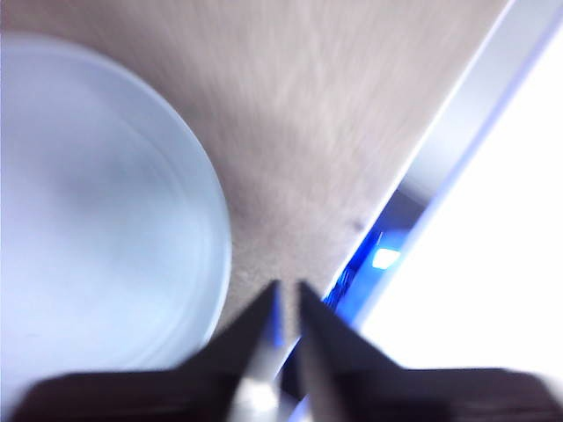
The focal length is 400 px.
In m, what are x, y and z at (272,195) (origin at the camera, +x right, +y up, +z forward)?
(-0.009, 0.009, 0.236)

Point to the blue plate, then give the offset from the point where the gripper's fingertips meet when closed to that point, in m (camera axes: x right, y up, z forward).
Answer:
[96,221], offset (-0.109, 0.024, 0.104)

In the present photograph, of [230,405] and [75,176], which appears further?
[75,176]

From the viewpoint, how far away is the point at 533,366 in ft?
0.774

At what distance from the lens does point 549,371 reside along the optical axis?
0.775ft

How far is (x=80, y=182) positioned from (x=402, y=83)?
7.60 inches

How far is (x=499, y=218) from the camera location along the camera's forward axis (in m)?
0.235

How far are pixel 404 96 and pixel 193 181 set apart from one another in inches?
5.18

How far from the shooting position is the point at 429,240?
237mm

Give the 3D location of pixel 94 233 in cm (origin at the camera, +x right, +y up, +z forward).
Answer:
(-10.9, -1.2, 22.7)

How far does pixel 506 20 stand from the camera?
239mm

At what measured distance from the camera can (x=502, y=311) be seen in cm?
23.5

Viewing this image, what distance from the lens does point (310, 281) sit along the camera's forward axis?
23.9cm

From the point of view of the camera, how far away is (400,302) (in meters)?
0.239

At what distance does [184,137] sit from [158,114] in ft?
0.059

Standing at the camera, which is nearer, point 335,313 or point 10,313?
point 335,313

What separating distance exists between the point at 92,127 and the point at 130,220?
2.19 inches

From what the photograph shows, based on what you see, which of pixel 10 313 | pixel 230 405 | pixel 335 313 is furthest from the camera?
pixel 10 313
